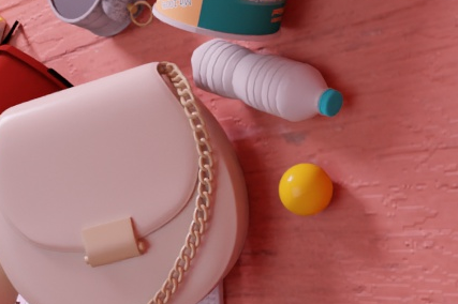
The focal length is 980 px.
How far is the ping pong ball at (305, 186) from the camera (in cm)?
74.5
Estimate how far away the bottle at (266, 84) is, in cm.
75.8
